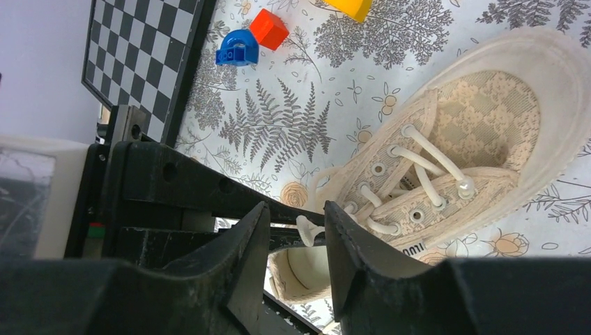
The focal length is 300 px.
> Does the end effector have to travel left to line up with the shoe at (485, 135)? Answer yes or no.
No
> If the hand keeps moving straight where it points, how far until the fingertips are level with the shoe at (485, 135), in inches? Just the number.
2.1
